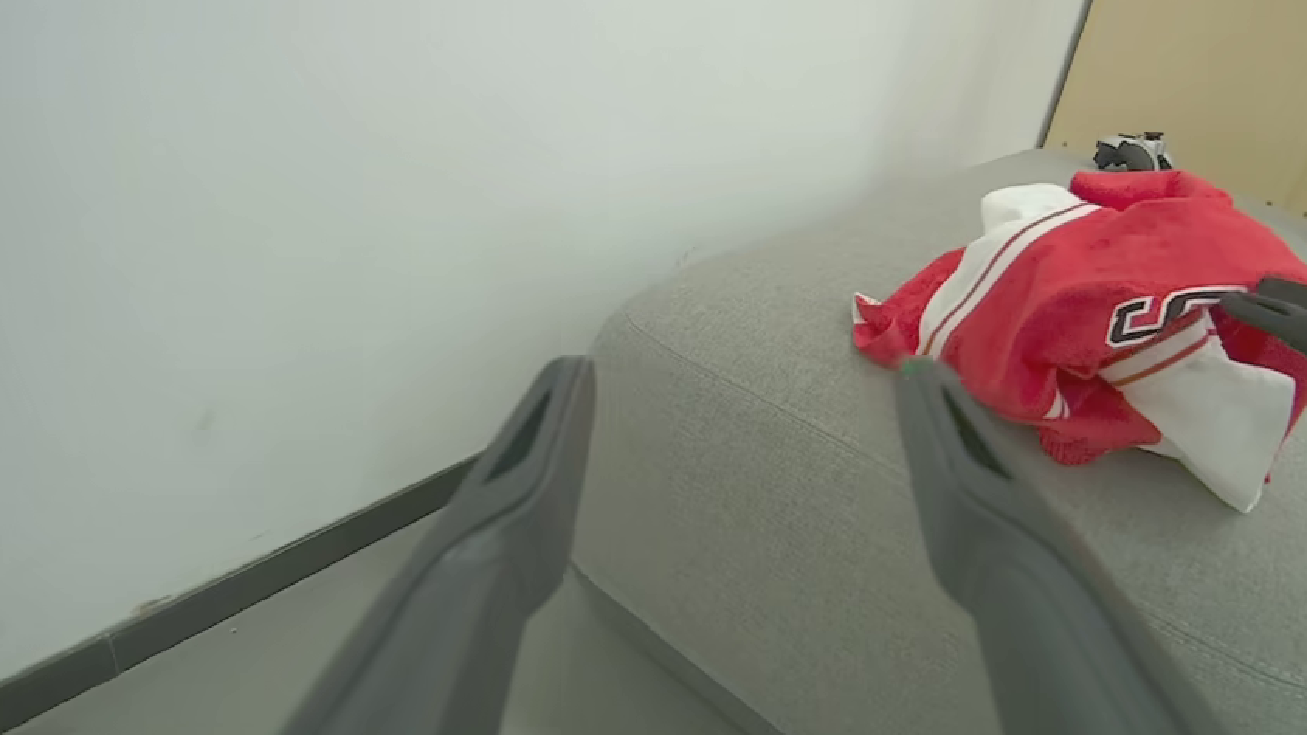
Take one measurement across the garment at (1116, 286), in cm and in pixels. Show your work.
Physical span ≈ 17.9 cm
Edges: (1039, 430), (1179, 172)
Span in the image = sqrt((1179 - 1039)^2 + (430 - 172)^2) = 294 px
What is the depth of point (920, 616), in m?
0.441
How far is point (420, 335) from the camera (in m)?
0.737
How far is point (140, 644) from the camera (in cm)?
60.5
